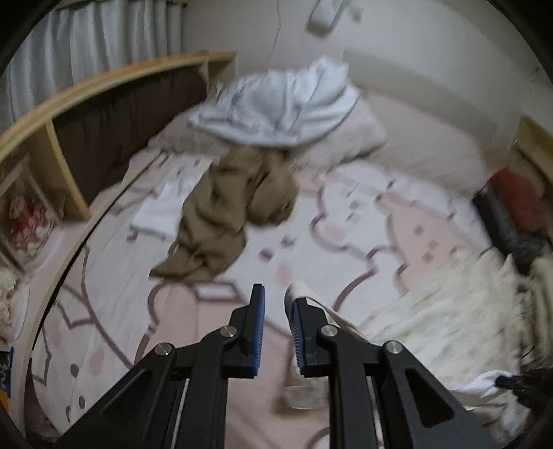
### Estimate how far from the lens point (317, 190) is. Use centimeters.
It's about 54.9 centimeters away.

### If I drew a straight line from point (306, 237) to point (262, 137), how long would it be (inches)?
The distance is about 12.2 inches.

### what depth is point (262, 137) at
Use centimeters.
Looks like 54.2 centimeters.

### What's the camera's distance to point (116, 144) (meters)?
Estimated at 0.409 meters.

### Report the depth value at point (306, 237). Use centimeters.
It's about 43.6 centimeters away.

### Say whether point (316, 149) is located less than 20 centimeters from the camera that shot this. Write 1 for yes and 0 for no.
0

